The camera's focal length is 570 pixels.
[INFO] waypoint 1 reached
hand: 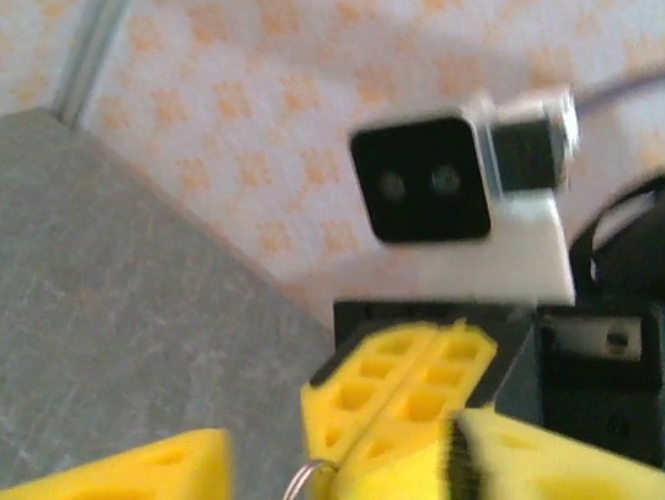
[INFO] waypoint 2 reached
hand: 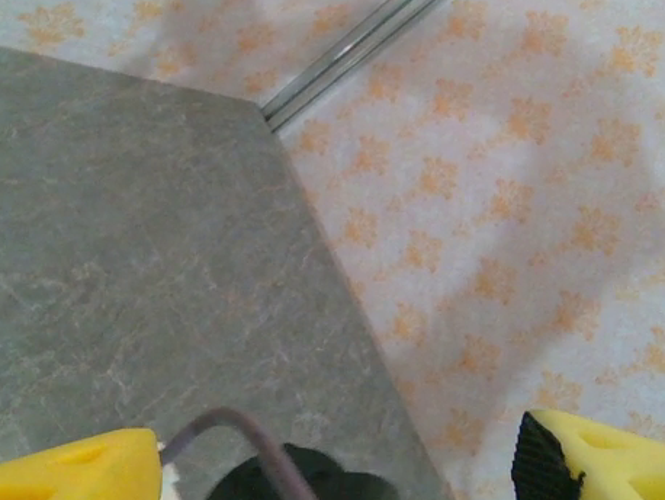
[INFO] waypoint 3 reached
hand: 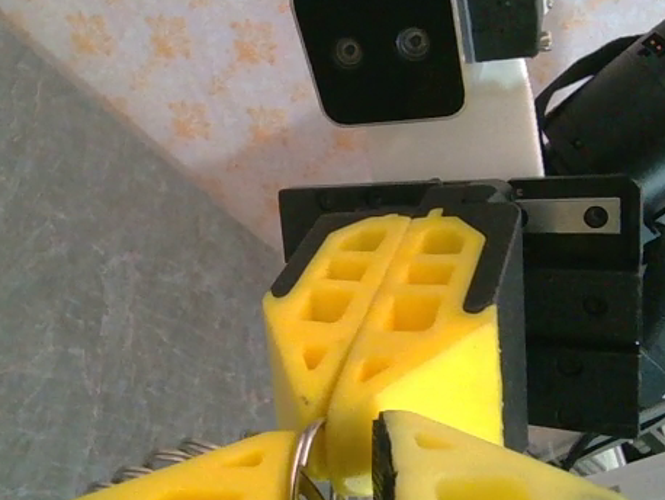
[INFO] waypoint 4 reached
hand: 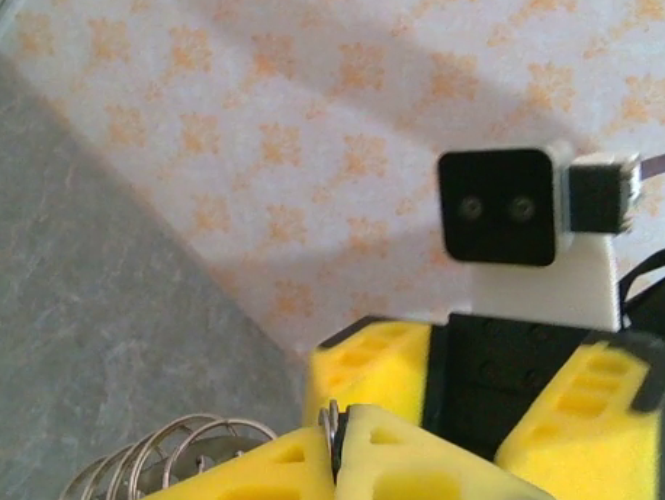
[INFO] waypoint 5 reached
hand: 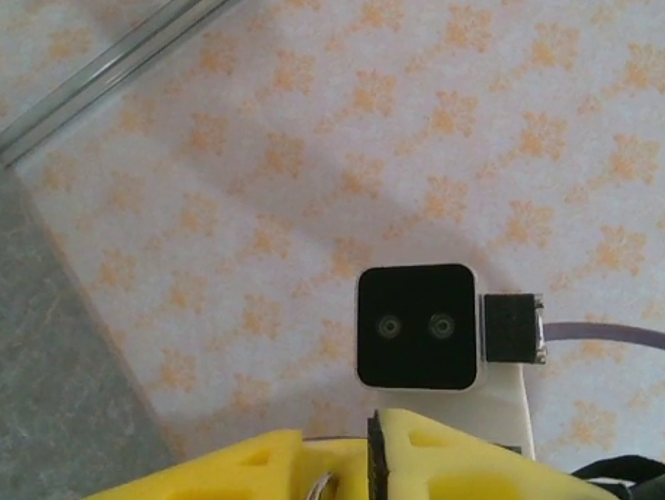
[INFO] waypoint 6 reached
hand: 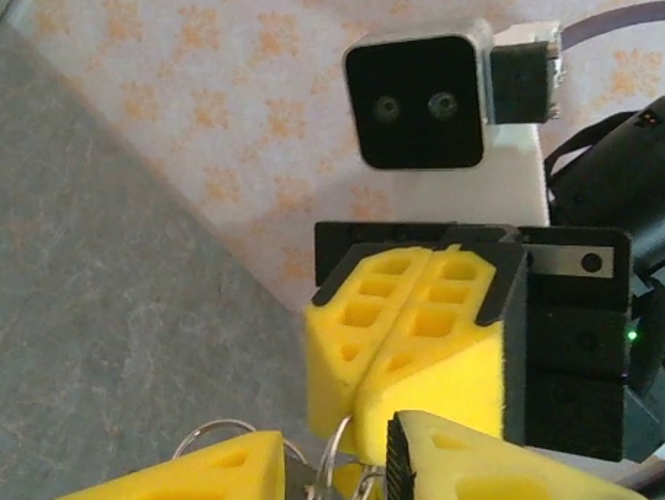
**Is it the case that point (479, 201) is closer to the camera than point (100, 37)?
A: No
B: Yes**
B

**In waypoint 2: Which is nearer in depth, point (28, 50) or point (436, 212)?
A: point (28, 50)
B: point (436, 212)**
A

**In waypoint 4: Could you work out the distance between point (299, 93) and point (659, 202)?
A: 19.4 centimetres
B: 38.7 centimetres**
B

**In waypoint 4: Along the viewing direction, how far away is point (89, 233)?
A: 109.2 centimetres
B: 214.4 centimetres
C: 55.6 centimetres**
C

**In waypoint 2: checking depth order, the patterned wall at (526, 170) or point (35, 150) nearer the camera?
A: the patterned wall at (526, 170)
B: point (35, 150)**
B

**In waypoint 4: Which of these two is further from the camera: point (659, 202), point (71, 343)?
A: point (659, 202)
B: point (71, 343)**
A

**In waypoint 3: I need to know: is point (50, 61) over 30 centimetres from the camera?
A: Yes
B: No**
A

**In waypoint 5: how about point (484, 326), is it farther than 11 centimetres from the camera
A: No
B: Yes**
B

